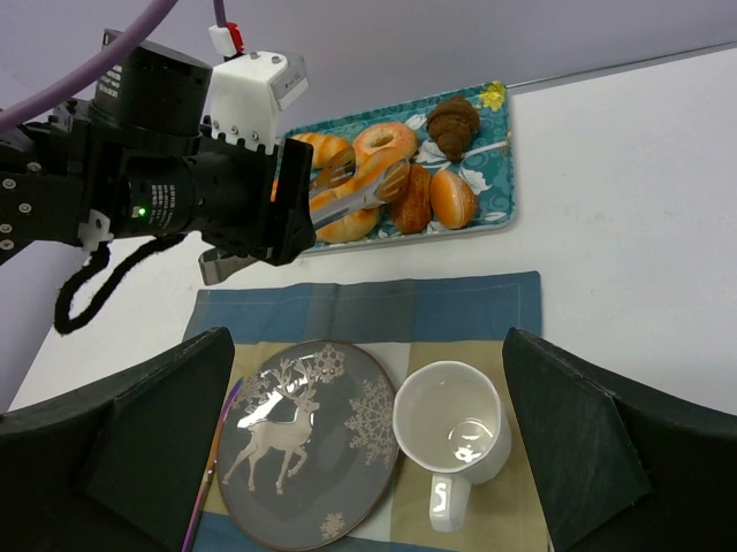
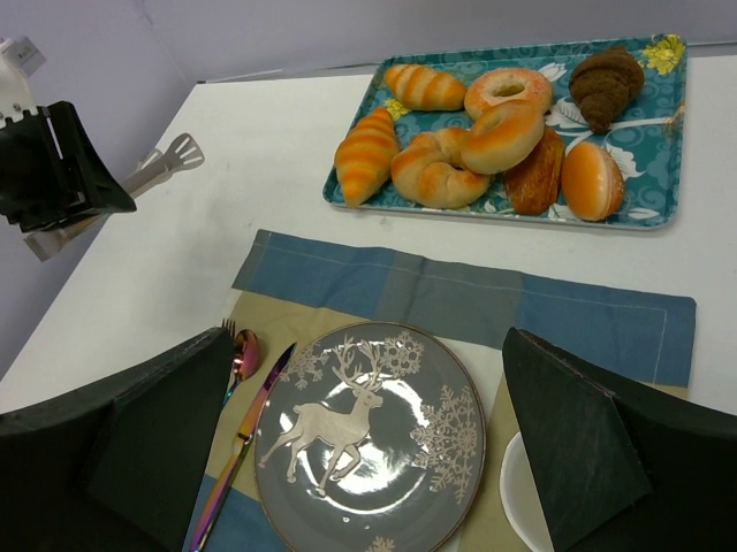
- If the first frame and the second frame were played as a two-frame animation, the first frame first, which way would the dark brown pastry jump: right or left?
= right
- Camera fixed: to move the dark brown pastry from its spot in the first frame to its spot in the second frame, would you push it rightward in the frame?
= yes
